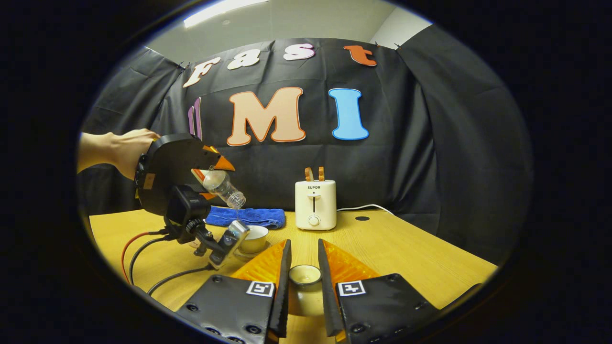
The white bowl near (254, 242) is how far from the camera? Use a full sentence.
The camera depth at the white bowl near (254, 242) is 26.1 cm.
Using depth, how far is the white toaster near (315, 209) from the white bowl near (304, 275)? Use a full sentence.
The actual distance between the white toaster near (315, 209) and the white bowl near (304, 275) is close to 35.0 cm.
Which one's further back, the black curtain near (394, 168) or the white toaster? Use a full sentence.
Comparing the black curtain near (394, 168) with the white toaster, the object at greater depth is the black curtain.
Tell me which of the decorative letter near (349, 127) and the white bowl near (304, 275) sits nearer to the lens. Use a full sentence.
Out of the decorative letter near (349, 127) and the white bowl near (304, 275), closest to the camera is the white bowl.
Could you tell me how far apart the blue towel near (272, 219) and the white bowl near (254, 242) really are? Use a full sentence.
The blue towel near (272, 219) and the white bowl near (254, 242) sit about 22.6 cm from each other.
